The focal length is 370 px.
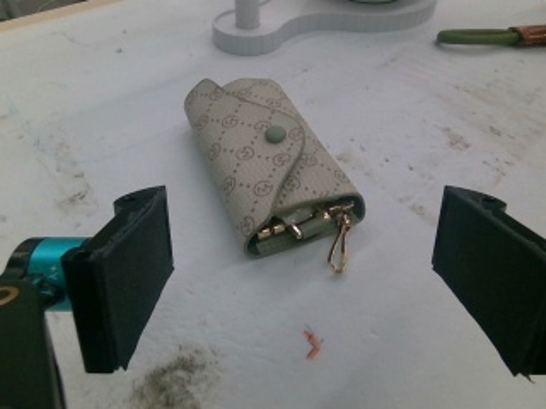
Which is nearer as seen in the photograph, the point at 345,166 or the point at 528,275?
the point at 528,275

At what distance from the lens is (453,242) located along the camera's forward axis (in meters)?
0.098

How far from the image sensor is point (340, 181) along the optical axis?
0.175 m

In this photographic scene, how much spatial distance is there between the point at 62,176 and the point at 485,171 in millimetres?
240

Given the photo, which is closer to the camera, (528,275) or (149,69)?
(528,275)

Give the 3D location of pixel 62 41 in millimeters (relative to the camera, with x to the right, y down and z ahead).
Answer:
(-177, -137, 307)

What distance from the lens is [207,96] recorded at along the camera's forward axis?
0.207 meters

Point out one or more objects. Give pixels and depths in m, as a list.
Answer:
- beige patterned key pouch [275, 161]: 0.172 m

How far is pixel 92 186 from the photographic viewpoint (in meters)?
0.199

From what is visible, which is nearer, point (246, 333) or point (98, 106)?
point (246, 333)

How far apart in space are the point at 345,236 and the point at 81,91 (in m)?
0.211

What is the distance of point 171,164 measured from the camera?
21.2 cm

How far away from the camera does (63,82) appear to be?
0.265 meters

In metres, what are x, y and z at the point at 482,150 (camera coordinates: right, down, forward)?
(0.129, -0.033, 0.228)

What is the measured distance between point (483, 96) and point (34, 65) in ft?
1.113

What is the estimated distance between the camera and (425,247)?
178 mm

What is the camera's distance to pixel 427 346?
0.482ft

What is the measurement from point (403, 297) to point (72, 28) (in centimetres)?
34.7
